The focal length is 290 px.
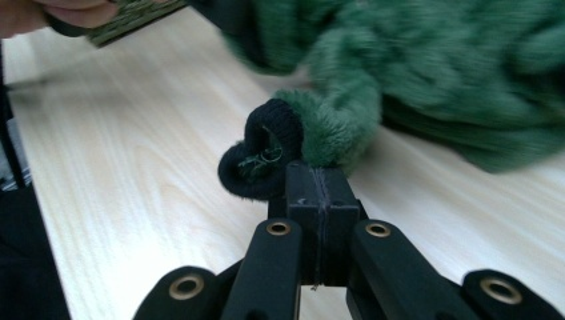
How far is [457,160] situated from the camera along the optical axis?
0.160 metres

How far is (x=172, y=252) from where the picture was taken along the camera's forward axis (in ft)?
0.507

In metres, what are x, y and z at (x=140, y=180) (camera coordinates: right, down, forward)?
(-0.091, 0.013, 0.185)

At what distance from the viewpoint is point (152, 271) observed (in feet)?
0.493

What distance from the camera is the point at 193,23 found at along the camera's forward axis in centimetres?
28.5

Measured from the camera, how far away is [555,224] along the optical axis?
13.4cm

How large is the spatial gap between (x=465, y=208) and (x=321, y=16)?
0.125 meters

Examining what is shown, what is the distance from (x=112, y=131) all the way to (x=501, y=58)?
24.4cm

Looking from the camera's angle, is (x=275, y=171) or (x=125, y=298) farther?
(x=125, y=298)

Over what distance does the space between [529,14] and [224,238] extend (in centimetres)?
17.6

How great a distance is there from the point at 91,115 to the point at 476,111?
0.865 feet

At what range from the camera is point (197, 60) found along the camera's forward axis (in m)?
0.249

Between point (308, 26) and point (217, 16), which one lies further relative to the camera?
point (308, 26)

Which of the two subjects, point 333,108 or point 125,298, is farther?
point 125,298

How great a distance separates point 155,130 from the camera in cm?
20.9

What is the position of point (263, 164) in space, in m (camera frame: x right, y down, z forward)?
(-0.007, 0.002, 0.106)

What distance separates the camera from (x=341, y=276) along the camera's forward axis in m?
0.077

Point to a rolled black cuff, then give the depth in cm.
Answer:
(263, 150), 10.6 cm
